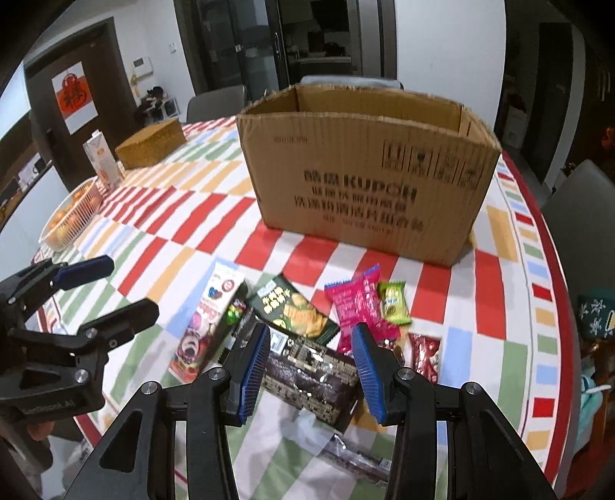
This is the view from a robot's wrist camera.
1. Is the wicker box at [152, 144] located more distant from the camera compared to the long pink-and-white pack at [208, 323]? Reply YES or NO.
YES
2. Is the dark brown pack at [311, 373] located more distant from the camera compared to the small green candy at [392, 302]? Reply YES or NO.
NO
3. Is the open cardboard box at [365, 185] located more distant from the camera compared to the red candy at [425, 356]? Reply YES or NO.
YES
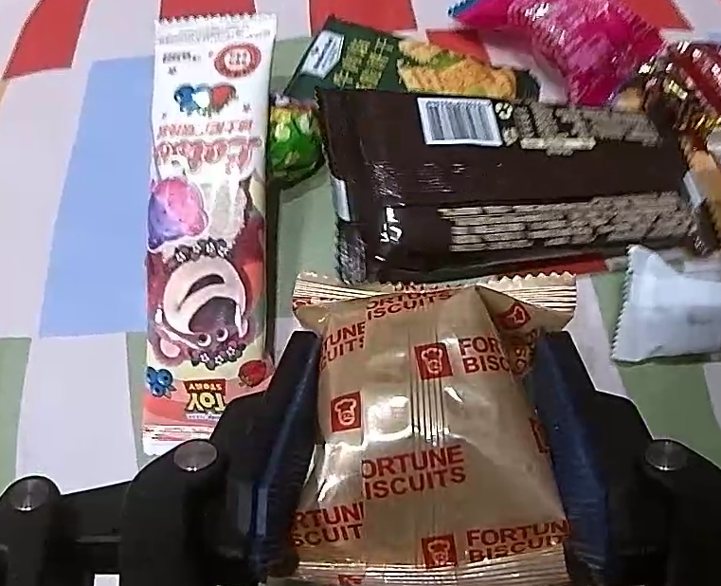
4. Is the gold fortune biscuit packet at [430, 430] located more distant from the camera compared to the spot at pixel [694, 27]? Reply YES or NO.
NO
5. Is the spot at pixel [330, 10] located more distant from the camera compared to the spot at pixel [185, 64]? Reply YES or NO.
YES
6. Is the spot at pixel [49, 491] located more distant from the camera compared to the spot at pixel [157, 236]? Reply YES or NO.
NO
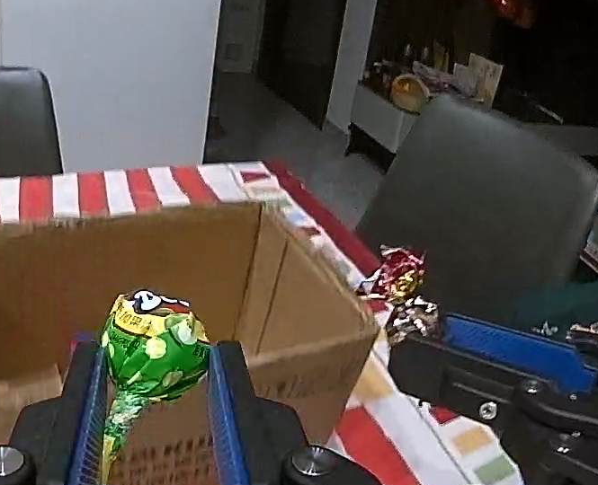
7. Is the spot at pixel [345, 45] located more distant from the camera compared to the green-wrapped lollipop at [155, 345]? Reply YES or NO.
YES
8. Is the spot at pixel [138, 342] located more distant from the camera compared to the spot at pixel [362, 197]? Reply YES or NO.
NO
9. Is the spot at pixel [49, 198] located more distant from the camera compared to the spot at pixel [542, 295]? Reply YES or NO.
NO
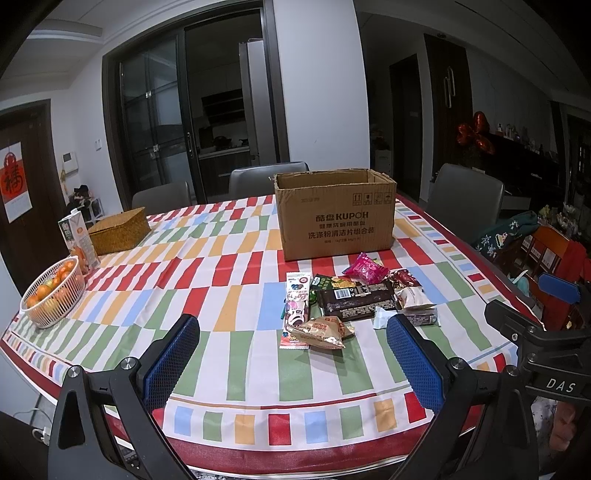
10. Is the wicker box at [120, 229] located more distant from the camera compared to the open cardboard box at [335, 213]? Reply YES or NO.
YES
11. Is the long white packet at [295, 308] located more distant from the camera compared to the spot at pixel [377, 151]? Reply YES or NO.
NO
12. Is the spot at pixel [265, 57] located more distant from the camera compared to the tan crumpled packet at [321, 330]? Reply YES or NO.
YES
